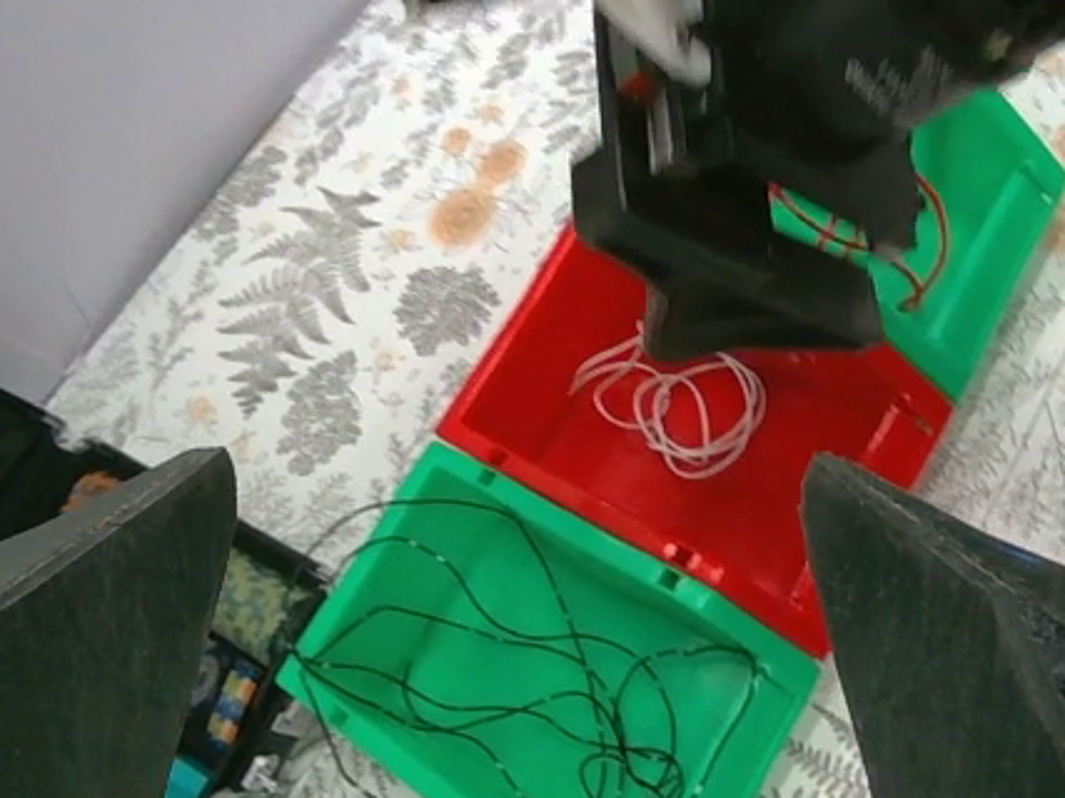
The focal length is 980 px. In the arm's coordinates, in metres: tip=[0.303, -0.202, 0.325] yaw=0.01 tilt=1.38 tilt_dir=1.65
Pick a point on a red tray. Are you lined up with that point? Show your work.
Red tray: at (864, 407)
Spot straight below the gripper: (749, 721)
Error right in the image ≈ 0.060 m
Error up in the image ≈ 0.131 m
Image right, in the arm's axes = (cos(yaw), sin(yaw)) = (cos(0.01), sin(0.01)) = (1.000, 0.010)
Image up, in the arm's axes = (-sin(yaw), cos(yaw)) = (-0.010, 1.000)
Move = error right × image right + error up × image up = 0.060 × (1.000, 0.010) + 0.131 × (-0.010, 1.000) = (0.059, 0.132) m
Goal = tip + move = (0.303, -0.202) + (0.059, 0.132) = (0.362, -0.070) m
Distance to move = √(0.059² + 0.132²) = 0.145 m
Lined up (within 0.02 m)? 0.145 ≥ 0.02, so no
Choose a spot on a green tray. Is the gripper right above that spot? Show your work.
Green tray: at (709, 749)
Spot straight below the gripper: (749, 721)
Error right in the image ≈ -0.016 m
Error up in the image ≈ -0.009 m
Image right, in the arm's axes = (cos(yaw), sin(yaw)) = (cos(0.01), sin(0.01)) = (1.000, 0.010)
Image up, in the arm's axes = (-sin(yaw), cos(yaw)) = (-0.010, 1.000)
Move = error right × image right + error up × image up = -0.016 × (1.000, 0.010) + (-0.009) × (-0.010, 1.000) = (-0.016, -0.009) m
Goal = tip + move = (0.303, -0.202) + (-0.016, -0.009) = (0.287, -0.211) m
Distance to move = √((-0.016)² + (-0.009)²) = 0.018 m
Lined up (within 0.02 m)? 0.018 < 0.02, so yes
